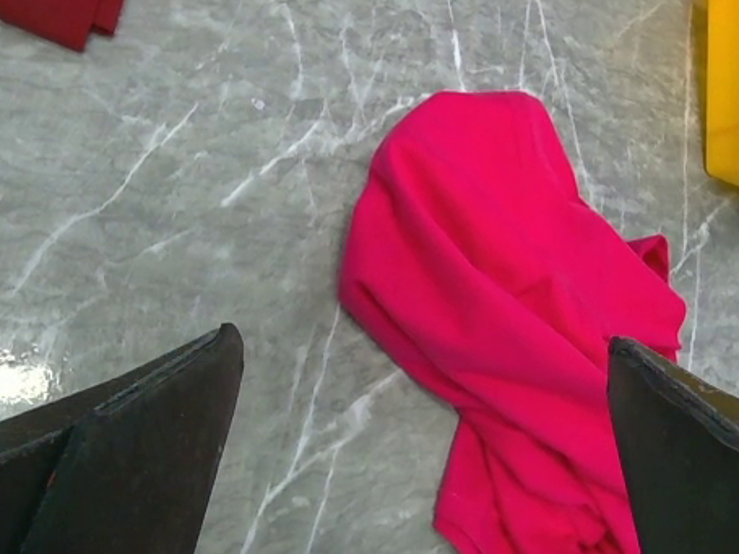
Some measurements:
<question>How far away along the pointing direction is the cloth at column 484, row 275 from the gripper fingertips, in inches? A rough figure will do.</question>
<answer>I'd say 5 in.</answer>
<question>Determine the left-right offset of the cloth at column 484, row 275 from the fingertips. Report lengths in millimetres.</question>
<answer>Roughly 24 mm right for the cloth at column 484, row 275.</answer>
